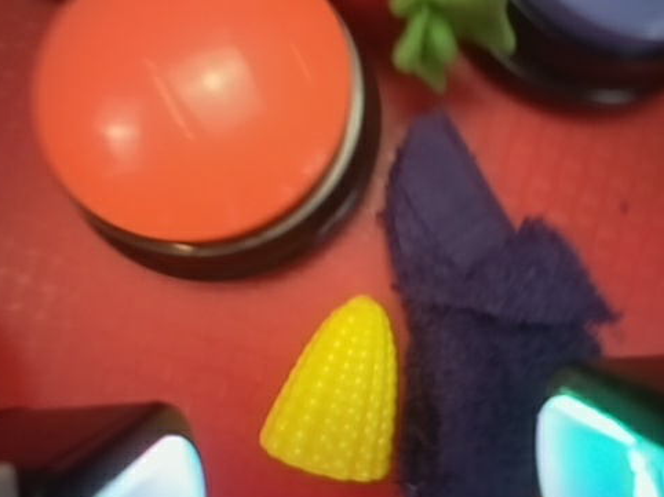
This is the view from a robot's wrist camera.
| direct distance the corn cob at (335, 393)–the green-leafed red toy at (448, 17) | 9 centimeters |
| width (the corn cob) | 3 centimeters |
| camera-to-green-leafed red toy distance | 10 centimeters |
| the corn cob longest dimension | 4 centimeters |
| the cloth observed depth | 12 centimeters |
